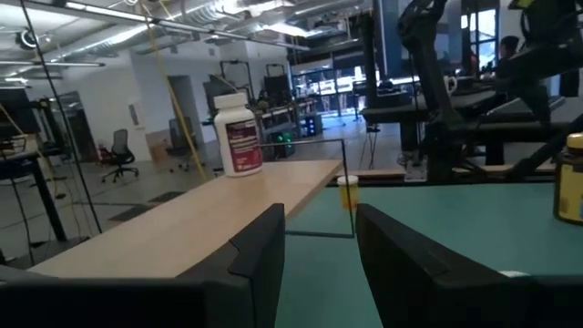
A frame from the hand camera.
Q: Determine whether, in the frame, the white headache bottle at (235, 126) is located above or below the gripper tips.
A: above
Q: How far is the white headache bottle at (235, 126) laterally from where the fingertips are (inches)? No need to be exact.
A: left 4 in
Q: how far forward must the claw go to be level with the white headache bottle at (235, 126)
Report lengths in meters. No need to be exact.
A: about 0.36 m
